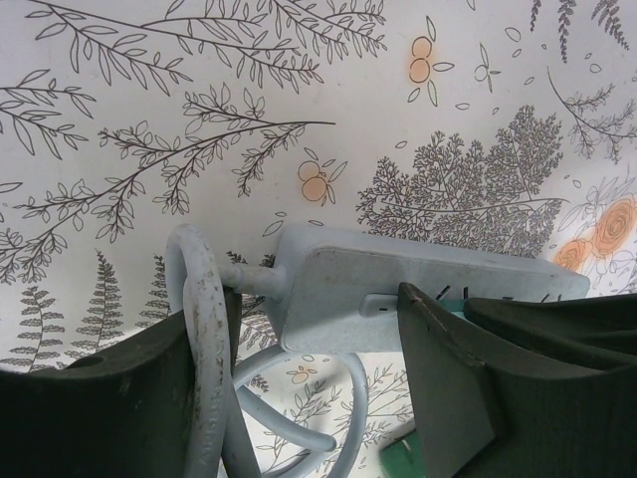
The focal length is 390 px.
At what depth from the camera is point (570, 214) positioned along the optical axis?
223 mm

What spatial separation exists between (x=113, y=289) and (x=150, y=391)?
79 mm

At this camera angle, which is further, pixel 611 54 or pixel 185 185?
pixel 611 54

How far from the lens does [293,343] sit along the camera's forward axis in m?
0.14

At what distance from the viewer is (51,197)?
0.12 meters

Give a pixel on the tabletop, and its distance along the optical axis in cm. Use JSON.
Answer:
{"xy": [149, 80], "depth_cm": 11.6}

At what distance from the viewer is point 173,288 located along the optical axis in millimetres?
132

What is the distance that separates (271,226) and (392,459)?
16.5cm

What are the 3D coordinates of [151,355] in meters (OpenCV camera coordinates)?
(-0.033, 0.023, 0.078)

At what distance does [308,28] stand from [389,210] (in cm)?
7.9

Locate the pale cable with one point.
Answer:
(203,329)

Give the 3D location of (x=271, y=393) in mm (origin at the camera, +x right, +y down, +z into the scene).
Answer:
(-20, 72, 181)

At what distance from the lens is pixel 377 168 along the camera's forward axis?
0.16 metres

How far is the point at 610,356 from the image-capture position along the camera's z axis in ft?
0.36

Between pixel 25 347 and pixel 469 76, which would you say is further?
pixel 469 76

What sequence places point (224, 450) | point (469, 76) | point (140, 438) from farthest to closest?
point (469, 76), point (224, 450), point (140, 438)

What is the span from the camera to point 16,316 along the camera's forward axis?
0.12 metres

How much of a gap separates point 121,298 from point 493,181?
170 millimetres

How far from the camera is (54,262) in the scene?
0.12m
